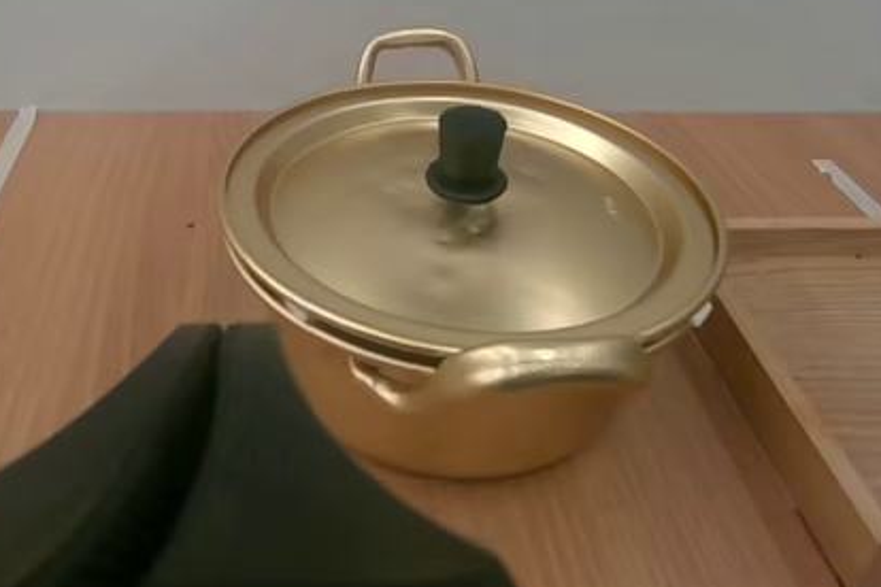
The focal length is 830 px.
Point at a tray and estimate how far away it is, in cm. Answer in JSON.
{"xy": [848, 334], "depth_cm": 32.4}
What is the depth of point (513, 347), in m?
0.201
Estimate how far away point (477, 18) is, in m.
0.469
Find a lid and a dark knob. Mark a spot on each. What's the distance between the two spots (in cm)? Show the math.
Lid: pixel (441, 217), depth ≈ 27.3 cm
Dark knob: pixel (464, 175), depth ≈ 27.8 cm
Difference across the image ≈ 1.6 cm
Depth difference = 27.8 - 27.3 = 0.5 cm
Total distance = sqrt(difference across the image^2 + depth difference^2) = sqrt(1.6^2 + 0.5^2) = 1.7 cm
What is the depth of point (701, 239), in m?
0.270
